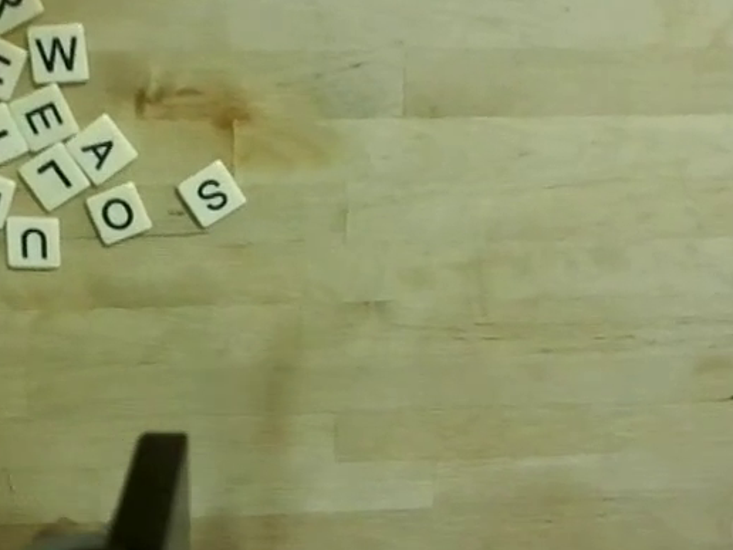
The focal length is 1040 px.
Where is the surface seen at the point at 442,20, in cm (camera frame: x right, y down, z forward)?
(2.5, -8.7, 37.4)

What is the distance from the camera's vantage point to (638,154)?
0.40 meters

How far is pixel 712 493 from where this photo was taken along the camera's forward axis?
45.7cm

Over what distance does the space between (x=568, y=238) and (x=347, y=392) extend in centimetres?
10.4

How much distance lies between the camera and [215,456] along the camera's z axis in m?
0.41

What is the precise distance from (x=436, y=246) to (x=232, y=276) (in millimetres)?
78

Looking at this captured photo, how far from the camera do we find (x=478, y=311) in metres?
0.41

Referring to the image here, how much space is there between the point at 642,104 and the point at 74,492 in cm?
26.4

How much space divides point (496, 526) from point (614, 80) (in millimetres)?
188

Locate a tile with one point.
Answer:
(101, 149)

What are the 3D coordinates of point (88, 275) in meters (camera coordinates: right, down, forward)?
(-0.103, 0.000, 0.381)

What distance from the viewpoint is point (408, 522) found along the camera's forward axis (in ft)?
1.44

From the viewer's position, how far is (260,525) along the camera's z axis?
42.7 cm

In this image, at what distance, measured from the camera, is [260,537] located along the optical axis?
0.43 m

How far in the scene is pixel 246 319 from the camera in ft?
1.30

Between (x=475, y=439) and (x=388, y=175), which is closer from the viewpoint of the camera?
(x=388, y=175)

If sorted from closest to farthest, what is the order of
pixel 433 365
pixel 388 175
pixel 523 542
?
pixel 388 175 → pixel 433 365 → pixel 523 542
